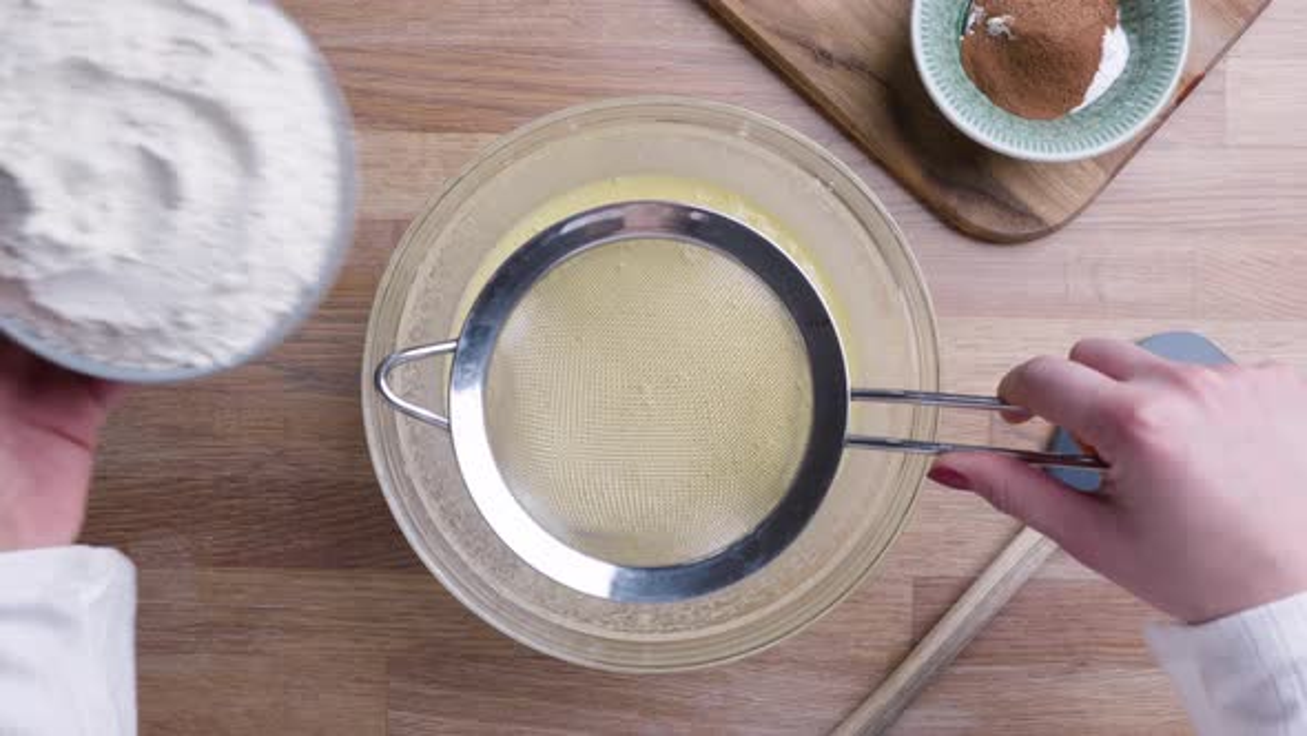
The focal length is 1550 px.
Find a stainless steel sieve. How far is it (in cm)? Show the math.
Position in the image: (667, 422)
Edges: (375, 382), (1099, 462)
Apparent size = √((1099 − 375)² + (462 − 382)²) = 728 px
Actual size ≈ 32.4 cm
Depth = focal length × actual size ÷ apparent size = 1550 × 32.4 ÷ 728 = 69.0 cm
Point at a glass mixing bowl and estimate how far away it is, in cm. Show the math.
Position in the image: (696, 178)
Edges: (572, 661), (732, 107)
Apparent size = √((732 − 572)² + (661 − 107)²) = 577 px
Actual size ≈ 25.9 cm
Depth = focal length × actual size ÷ apparent size = 1550 × 25.9 ÷ 577 = 69.6 cm
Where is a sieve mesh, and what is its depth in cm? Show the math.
Position in the image: (650, 402)
Edges: (534, 517), (765, 284)
Apparent size = √((765 − 534)² + (517 − 284)²) = 328 px
Actual size ≈ 14.7 cm
Depth = focal length × actual size ÷ apparent size = 1550 × 14.7 ÷ 328 = 69.5 cm
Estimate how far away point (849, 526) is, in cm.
70.0
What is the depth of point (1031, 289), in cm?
72.7
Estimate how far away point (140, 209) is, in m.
0.568
